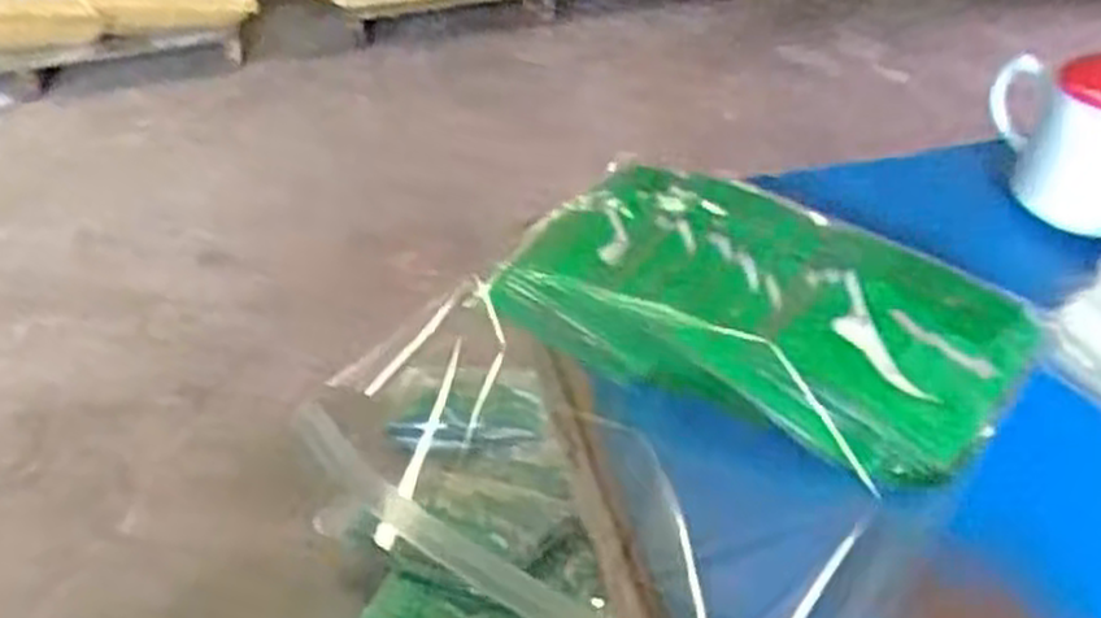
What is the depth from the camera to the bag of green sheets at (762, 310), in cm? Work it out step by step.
Edges: (542, 221), (996, 420)
Actual span across the view ~ 27.3 cm
Span in pixels = sqrt((996 - 542)**2 + (420 - 221)**2) = 496 px
Focal length ~ 1020 px
Distance from the camera = focal length * actual span / span in pixels = 1020 * 27.3 / 496 = 56.1 cm
